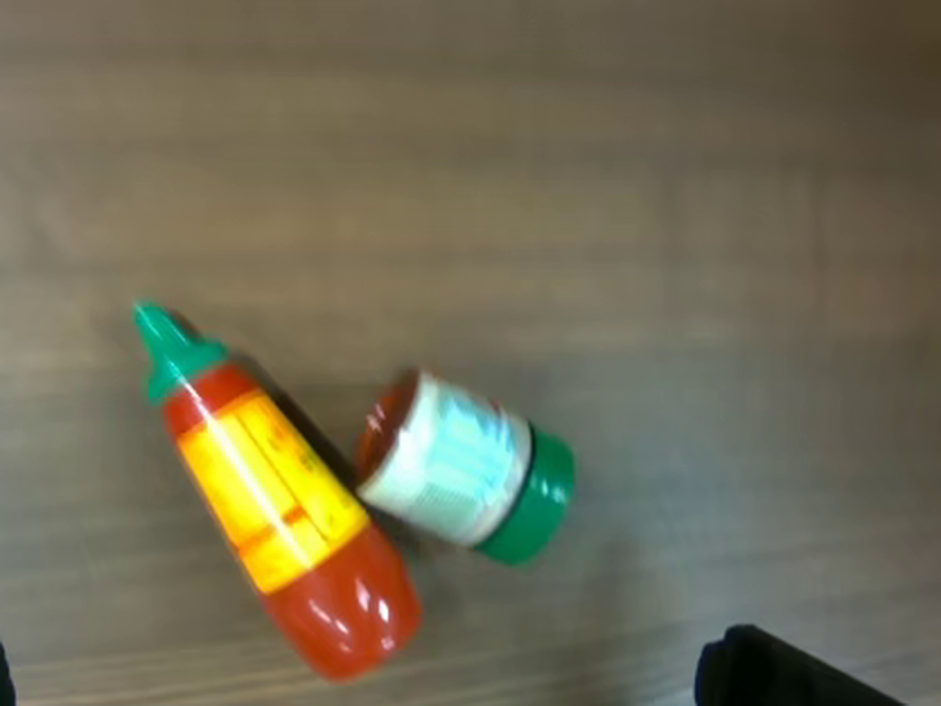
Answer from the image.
If a vertical line swept across the image from right to left, which would it hit last: the sauce bottle at (274,497) or the green-capped jar?
The sauce bottle.
To separate the sauce bottle at (274,497) from the green-capped jar by inserting the gripper between them, on which side of the sauce bottle at (274,497) does it enter in the image, right or left?
Right.
